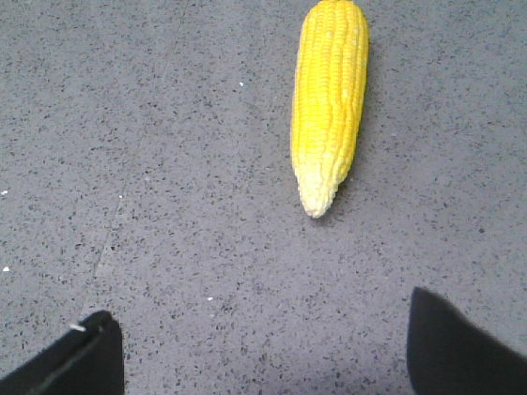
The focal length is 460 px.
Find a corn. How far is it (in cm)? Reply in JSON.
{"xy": [333, 39], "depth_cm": 32.7}
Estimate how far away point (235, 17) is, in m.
0.41
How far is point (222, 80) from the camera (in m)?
0.37
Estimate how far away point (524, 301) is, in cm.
27.3
